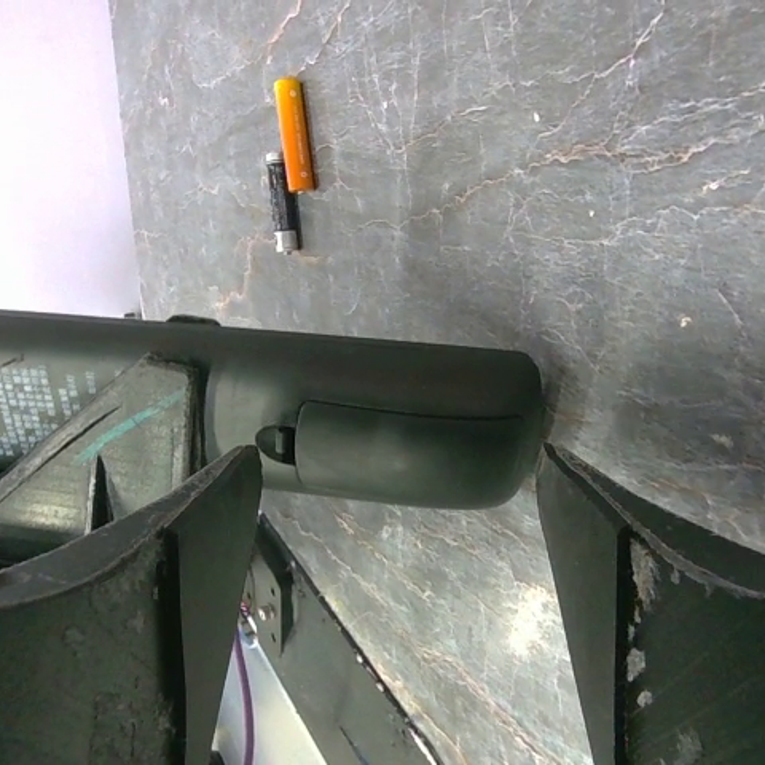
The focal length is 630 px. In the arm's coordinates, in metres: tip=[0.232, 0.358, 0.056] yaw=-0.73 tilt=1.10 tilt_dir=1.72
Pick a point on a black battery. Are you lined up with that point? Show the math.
Black battery: at (281, 203)
Spot straight below the gripper: (399, 458)
Offset right in the picture ~ -0.143 m
Offset up in the picture ~ 0.060 m
Picture right, in the arm's axes = (cos(yaw), sin(yaw)) = (cos(-0.73), sin(-0.73)) = (0.745, -0.667)
Picture up, in the arm's axes = (-sin(yaw), cos(yaw)) = (0.667, 0.745)
Move = offset right * picture right + offset up * picture up = -0.143 * (0.745, -0.667) + 0.060 * (0.667, 0.745) = (-0.067, 0.140) m
Goal = tip + move = (0.232, 0.358) + (-0.067, 0.140) = (0.165, 0.498) m
Distance to move = sqrt((-0.067)**2 + 0.140**2) = 0.155 m
Lined up (within 0.02 m)? 0.155 >= 0.02, so no
